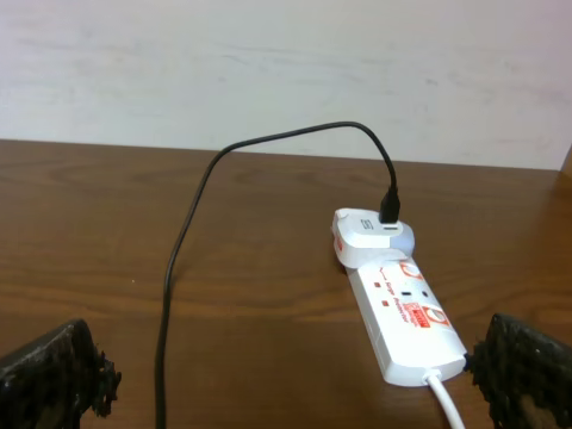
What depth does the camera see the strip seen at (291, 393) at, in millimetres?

265

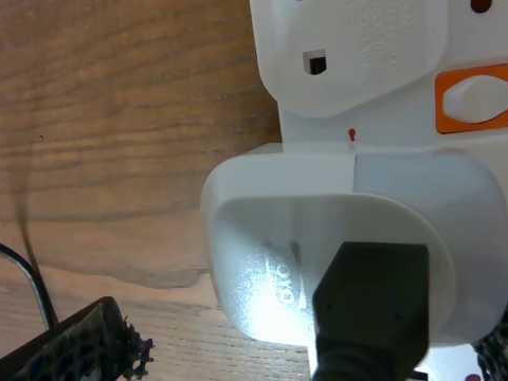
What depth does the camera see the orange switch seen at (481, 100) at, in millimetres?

86

